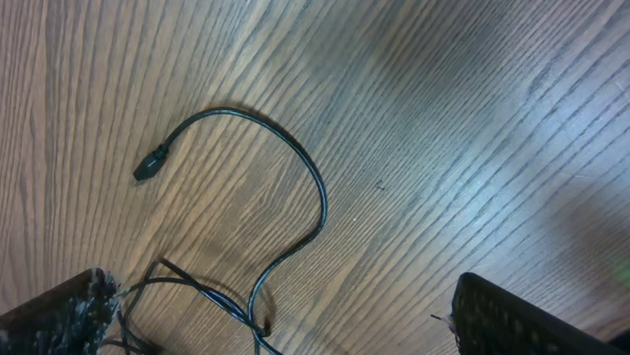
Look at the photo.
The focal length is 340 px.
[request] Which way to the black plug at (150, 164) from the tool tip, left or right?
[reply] Left.
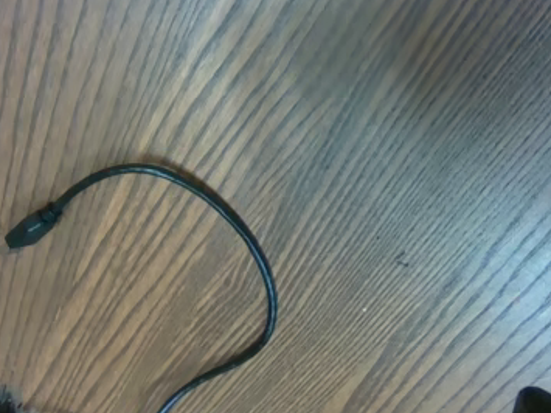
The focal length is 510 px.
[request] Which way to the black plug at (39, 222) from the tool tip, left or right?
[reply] Left.
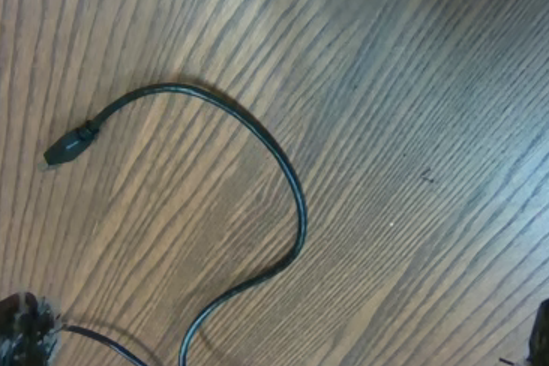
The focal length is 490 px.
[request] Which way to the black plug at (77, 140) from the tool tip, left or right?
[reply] Left.
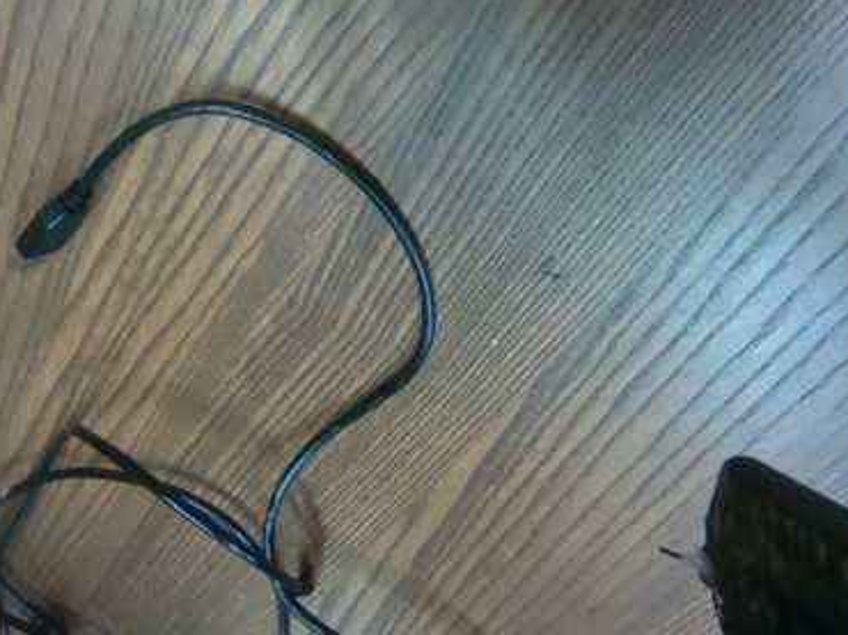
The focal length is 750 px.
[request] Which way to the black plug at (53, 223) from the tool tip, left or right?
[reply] Left.
